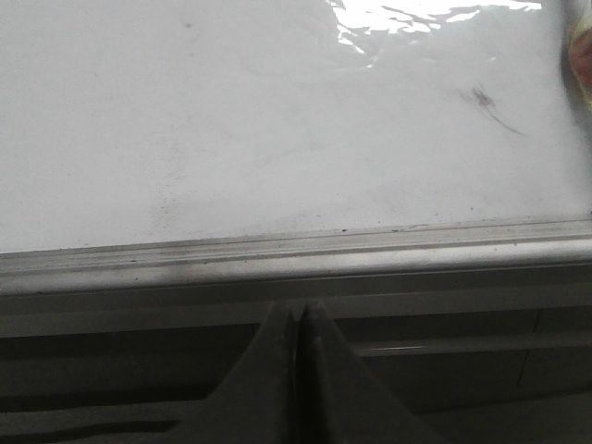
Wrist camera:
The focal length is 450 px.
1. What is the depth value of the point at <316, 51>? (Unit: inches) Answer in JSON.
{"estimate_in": 8.5}
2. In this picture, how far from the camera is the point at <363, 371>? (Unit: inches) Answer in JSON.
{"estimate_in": 3.2}
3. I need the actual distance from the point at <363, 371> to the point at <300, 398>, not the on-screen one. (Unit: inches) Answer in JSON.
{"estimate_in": 1.1}
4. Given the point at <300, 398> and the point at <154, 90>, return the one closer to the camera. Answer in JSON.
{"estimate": "point at <300, 398>"}
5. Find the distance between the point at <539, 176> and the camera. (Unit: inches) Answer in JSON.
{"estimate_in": 8.0}
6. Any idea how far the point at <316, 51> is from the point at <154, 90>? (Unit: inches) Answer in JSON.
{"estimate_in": 3.1}
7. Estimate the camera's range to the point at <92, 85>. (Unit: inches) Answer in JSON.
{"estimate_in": 8.6}
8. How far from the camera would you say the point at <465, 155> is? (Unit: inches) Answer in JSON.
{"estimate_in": 8.1}
